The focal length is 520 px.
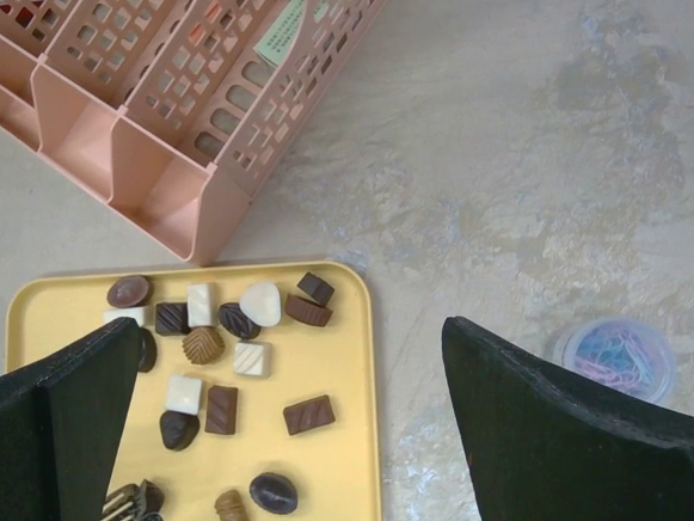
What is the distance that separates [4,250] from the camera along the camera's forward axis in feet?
1.419

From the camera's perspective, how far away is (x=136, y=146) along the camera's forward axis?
0.371m

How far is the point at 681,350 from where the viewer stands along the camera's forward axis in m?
0.372

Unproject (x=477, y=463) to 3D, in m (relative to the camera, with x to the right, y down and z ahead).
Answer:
(0.030, 0.048, 0.124)

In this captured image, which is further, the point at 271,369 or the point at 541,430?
the point at 271,369

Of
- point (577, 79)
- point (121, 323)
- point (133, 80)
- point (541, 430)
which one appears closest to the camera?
point (541, 430)

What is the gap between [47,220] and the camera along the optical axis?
1.418 feet

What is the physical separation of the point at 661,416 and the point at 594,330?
0.278 m

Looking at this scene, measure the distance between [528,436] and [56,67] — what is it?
40.5 centimetres

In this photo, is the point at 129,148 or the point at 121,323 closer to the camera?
the point at 121,323

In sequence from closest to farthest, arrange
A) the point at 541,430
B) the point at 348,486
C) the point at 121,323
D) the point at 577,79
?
the point at 541,430, the point at 121,323, the point at 348,486, the point at 577,79

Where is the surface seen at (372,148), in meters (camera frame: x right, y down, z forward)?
(0.018, -0.087, 0.413)

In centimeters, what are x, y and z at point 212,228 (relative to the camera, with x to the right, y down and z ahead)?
(-10.0, -2.3, 37.3)

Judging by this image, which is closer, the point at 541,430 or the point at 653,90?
the point at 541,430

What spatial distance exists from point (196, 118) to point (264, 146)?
82 millimetres

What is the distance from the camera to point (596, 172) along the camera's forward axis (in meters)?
0.394

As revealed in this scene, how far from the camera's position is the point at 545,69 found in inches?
16.09

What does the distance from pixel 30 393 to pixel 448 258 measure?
33.8cm

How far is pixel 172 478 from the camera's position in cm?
38.9

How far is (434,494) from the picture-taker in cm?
37.3

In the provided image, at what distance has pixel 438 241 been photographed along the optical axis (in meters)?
0.398

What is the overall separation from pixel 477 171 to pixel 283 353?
0.201 metres
